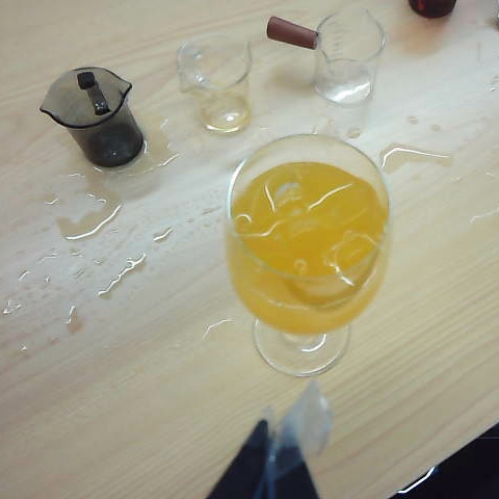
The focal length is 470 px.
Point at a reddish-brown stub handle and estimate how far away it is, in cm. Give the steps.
Location: (281, 30)
Opposite edges: (267, 25), (316, 42)
Size in pixels = √((316 - 267)² + (42 - 25)²) = 52 px
Physical size ≈ 4.6 cm
Distance from the camera = focal length × physical size / size in pixels = 470 × 4.6 / 52 = 41.6 cm
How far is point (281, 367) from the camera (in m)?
0.35
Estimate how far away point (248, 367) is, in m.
0.35
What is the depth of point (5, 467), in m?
0.32
